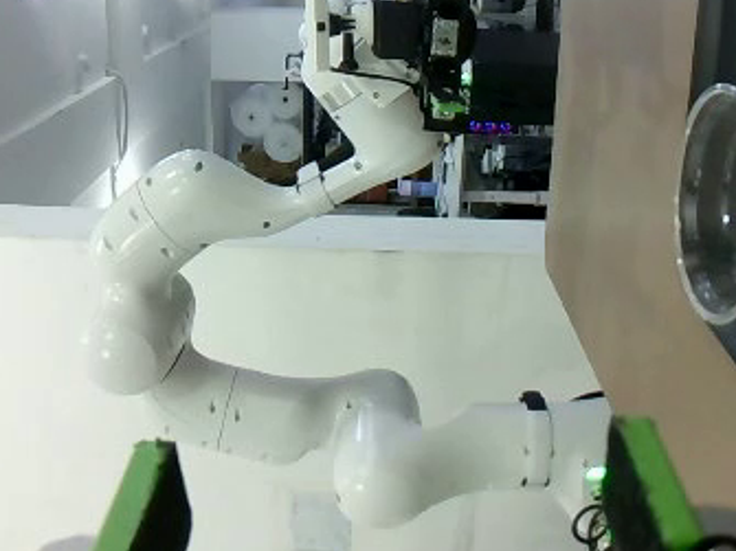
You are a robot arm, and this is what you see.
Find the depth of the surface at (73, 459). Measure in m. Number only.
2.093
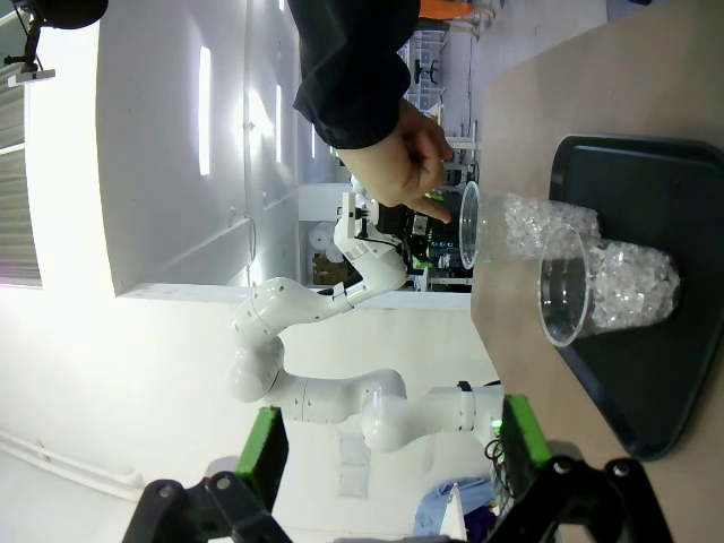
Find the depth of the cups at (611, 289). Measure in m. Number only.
0.245
